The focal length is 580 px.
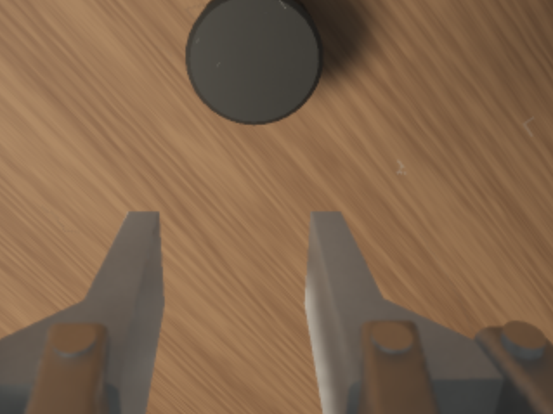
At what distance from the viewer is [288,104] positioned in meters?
0.148

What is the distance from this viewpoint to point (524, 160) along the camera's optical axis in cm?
18.1

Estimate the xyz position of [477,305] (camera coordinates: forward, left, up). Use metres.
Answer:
(0.205, -0.068, -0.033)

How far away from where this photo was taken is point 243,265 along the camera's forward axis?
19.6 cm

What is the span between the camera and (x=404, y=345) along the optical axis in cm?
6.6

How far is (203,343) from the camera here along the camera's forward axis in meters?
0.211

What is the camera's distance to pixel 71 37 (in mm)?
160

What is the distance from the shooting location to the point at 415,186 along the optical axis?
0.184m

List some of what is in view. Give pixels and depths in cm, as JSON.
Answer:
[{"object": "cylinder", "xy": [253, 54], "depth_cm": 14.2}]

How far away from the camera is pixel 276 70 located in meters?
0.144

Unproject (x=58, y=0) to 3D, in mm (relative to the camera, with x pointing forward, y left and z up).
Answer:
(155, 61, 58)
